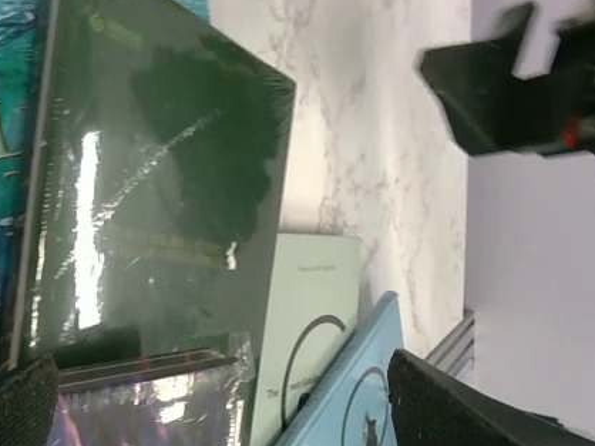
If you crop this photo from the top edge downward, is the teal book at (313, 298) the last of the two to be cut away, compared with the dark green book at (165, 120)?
Yes.

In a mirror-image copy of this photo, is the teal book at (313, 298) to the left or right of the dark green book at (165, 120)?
Left.

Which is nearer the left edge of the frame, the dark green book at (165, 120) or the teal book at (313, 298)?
The dark green book.

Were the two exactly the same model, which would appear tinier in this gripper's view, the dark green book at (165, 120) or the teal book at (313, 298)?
The teal book.

